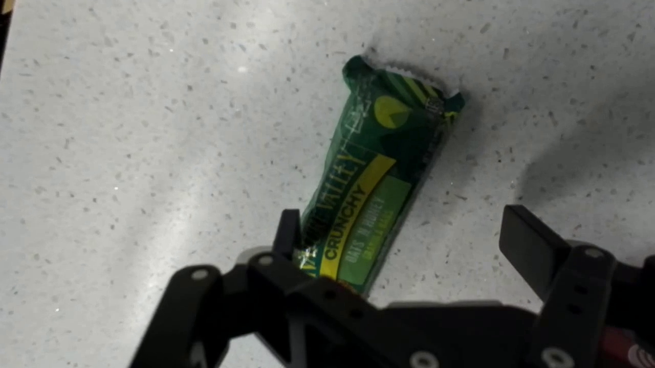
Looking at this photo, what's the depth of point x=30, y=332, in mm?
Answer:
The camera is 222 mm from point x=30, y=332.
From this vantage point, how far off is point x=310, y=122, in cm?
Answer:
17.2 cm from the camera.
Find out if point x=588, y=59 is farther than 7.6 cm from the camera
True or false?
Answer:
True
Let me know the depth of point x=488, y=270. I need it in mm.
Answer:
About 186 mm.
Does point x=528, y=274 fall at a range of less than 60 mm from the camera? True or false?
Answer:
False
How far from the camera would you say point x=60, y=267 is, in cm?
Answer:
Depth: 20.6 cm.
